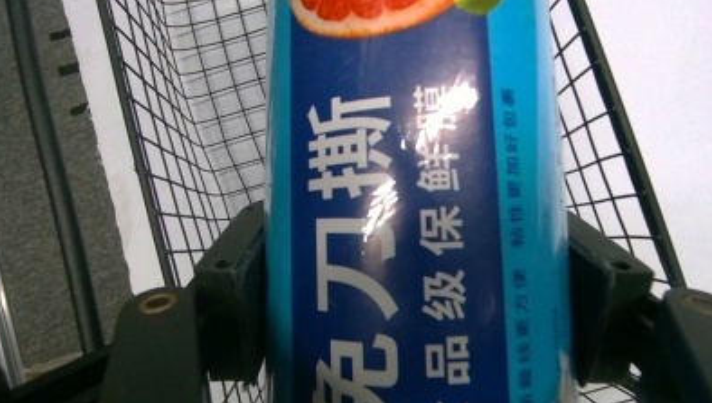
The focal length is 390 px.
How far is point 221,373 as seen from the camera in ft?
0.245

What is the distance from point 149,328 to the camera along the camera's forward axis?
6.1 cm

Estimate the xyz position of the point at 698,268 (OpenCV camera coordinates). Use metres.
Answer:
(0.170, 0.033, 0.191)

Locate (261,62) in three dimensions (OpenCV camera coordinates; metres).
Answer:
(-0.049, -0.073, 0.205)

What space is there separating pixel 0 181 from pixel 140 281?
987mm

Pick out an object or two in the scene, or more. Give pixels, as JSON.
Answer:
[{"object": "blue box", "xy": [411, 210]}]

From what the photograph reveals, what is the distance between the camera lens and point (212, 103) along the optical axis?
20.4cm

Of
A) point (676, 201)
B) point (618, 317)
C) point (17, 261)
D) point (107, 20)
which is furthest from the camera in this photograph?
point (17, 261)

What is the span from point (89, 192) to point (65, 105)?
0.214 m

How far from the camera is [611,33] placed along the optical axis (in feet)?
0.661

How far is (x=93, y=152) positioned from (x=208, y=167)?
88.0 centimetres

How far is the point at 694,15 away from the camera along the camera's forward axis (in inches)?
7.93

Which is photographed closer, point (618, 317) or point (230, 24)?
point (618, 317)

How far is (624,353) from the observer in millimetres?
70

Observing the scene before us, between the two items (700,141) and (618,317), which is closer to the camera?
(618,317)

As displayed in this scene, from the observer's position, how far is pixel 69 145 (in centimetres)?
90.1

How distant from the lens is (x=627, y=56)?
0.201 metres

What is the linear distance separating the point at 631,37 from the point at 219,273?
23.5 cm
